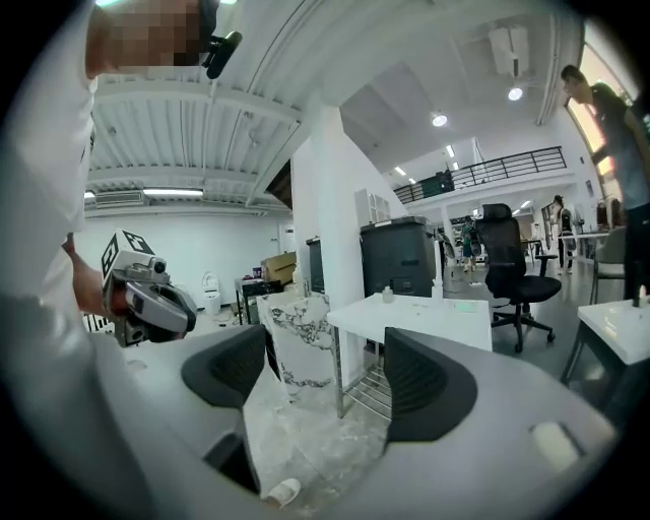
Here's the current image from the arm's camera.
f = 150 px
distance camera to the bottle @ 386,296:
0.9 m
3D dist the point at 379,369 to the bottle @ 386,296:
0.6 m
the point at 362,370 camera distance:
1.2 m
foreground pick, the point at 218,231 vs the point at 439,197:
the point at 218,231
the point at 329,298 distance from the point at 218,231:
4.0 m
